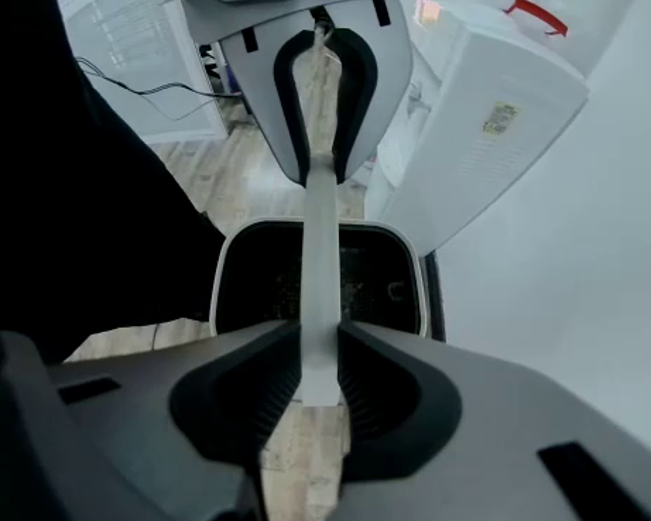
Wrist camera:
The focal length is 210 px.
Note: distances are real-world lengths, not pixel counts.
If I drew a straight line from the spot at pixel (185, 132) to the spot at pixel (174, 95), how long would it be?
=> My estimate is 286 mm.
What's the depth to the spot at pixel (185, 132)?
=> Depth: 1142 mm.
Find the real distance, not the image one, between the spot at pixel (475, 110) and the spot at pixel (362, 338).
=> Looks like 379 mm.
